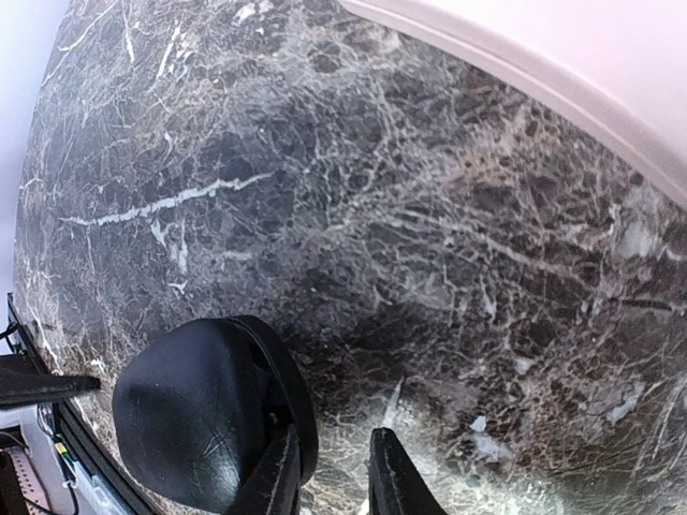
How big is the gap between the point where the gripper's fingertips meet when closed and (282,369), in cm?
2.6

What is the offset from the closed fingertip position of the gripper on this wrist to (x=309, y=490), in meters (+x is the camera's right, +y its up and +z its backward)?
(-0.011, -0.050, -0.046)

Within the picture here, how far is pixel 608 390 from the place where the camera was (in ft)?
0.280

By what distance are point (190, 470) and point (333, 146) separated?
12.3cm

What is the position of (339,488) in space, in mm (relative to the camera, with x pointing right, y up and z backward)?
(3, -95, -132)

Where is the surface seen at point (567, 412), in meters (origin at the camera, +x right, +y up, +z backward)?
(0.073, -0.048, -0.092)

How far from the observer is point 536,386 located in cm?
9.7

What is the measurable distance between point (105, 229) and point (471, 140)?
243 millimetres

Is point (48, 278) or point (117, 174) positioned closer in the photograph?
point (117, 174)

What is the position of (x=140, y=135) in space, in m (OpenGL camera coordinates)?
(-0.127, 0.080, -0.209)

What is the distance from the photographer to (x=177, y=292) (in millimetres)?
183

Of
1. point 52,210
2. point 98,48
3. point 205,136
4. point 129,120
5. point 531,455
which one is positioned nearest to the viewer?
point 531,455

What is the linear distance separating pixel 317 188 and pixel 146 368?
0.301ft

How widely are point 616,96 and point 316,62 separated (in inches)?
4.53

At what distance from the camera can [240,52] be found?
0.532 feet

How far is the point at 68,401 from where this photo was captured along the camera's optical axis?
0.970 ft

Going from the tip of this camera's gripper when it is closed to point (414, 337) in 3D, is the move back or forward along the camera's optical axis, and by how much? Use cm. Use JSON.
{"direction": "forward", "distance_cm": 2.5}

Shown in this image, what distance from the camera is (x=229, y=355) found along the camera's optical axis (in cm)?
9.3

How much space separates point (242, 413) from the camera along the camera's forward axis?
8.7 cm

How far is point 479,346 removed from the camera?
107 mm

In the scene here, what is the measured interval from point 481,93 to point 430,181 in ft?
0.115

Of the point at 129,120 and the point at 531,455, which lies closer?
the point at 531,455

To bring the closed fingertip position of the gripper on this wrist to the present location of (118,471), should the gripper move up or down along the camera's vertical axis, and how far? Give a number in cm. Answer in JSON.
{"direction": "down", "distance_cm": 13.0}

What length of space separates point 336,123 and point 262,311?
82 mm

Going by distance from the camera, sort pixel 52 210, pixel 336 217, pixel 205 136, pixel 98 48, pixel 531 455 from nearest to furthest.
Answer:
pixel 531 455 → pixel 336 217 → pixel 205 136 → pixel 98 48 → pixel 52 210

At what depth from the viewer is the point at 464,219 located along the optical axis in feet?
0.362

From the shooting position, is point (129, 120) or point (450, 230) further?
point (129, 120)
